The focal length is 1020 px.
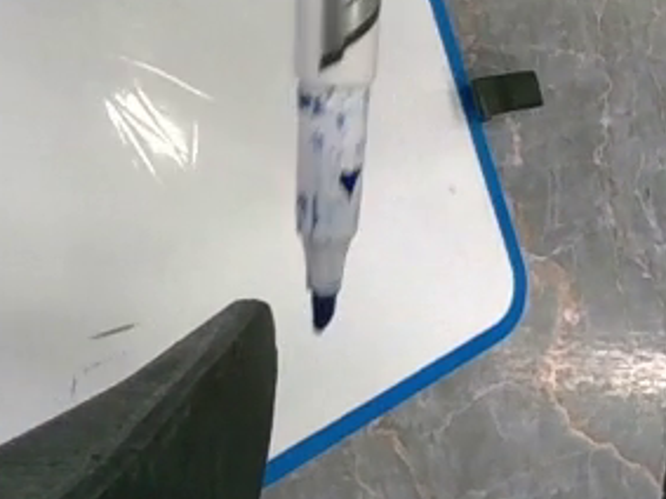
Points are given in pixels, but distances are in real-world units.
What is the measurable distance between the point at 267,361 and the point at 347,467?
0.808ft

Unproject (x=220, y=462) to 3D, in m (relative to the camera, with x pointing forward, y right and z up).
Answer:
(0.122, -0.012, -0.024)

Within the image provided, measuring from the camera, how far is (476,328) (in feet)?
1.082

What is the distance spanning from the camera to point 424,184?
0.323 metres

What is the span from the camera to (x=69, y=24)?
25.7 centimetres

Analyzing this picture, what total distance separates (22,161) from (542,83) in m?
0.187

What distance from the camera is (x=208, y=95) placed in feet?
0.914

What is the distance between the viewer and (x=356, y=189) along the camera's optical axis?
127 mm

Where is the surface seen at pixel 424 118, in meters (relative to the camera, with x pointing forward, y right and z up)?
(0.326, 0.030, 0.042)

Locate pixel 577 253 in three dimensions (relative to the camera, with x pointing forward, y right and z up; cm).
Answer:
(36.7, 9.1, -0.1)

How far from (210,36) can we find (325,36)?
0.565 feet

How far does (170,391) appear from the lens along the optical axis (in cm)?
11.0

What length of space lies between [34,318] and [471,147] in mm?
154

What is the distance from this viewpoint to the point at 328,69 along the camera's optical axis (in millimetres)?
116

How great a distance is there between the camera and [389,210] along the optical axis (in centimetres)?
31.2

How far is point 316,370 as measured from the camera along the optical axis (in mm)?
290

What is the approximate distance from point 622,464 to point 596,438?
0.048ft

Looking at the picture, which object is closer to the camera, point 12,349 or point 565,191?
point 12,349
